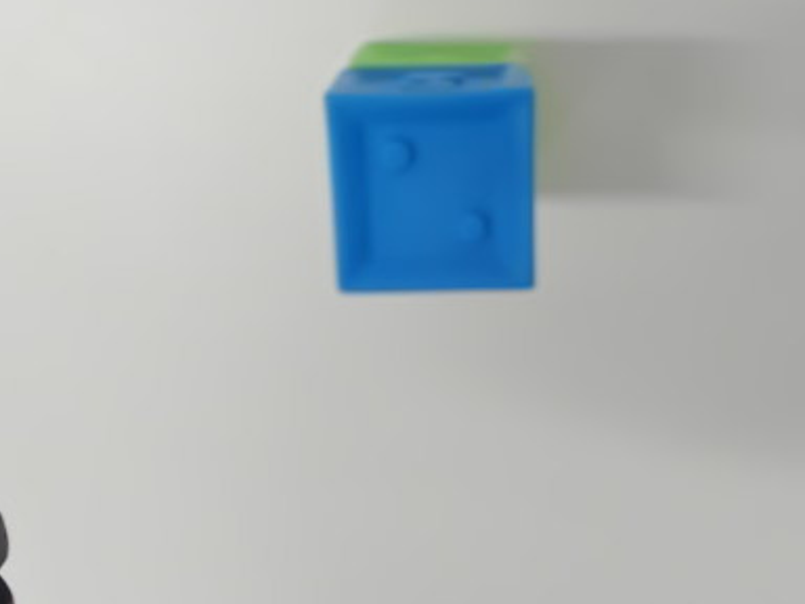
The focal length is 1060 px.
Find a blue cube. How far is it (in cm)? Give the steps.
Position in the image: (428, 143)
Edge pixels: (429, 68), (433, 289)
Size in the image = √((433 - 429)² + (289 - 68)²) = 221 px
True size ≈ 6.2 cm
Depth = focal length · true size / size in the image = 1060 · 6.2 / 221 = 29.7 cm
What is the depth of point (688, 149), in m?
0.38
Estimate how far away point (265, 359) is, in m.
0.40
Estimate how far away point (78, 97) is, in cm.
37.0
